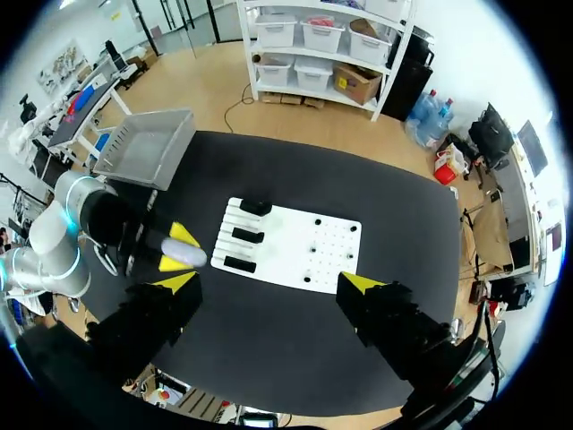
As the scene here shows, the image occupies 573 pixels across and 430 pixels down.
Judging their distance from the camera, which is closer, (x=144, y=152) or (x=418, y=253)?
(x=418, y=253)

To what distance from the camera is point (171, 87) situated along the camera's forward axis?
185.3cm

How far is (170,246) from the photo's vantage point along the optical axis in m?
0.19

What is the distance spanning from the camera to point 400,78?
1.05m

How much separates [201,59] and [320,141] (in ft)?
7.88

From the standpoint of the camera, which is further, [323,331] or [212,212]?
[212,212]

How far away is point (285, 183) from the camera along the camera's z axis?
43.2 cm

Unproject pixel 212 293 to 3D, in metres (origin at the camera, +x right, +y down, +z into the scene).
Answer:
(-0.131, 0.176, 0.352)

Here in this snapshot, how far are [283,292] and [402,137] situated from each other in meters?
1.79

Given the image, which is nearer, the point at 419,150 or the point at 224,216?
the point at 224,216

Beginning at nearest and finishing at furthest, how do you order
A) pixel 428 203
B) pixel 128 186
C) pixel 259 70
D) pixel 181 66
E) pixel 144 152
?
pixel 428 203 → pixel 128 186 → pixel 144 152 → pixel 259 70 → pixel 181 66

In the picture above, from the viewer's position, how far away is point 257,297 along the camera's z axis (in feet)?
1.14

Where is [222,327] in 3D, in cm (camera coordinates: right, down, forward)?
(-10.9, 24.5, 32.5)

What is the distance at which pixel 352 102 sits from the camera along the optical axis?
4.448ft

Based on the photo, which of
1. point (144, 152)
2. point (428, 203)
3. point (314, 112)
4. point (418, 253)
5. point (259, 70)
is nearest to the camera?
point (418, 253)

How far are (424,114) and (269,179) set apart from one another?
5.852 feet

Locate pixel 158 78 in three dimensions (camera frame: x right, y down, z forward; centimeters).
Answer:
(-183.9, -206.1, 202.5)

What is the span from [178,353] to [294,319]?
286mm

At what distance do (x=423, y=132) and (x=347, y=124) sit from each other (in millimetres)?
767

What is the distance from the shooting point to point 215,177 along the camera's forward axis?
44.6cm

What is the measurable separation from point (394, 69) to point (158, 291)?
5.488 feet

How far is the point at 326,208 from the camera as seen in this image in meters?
0.41

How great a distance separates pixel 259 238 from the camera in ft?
1.15
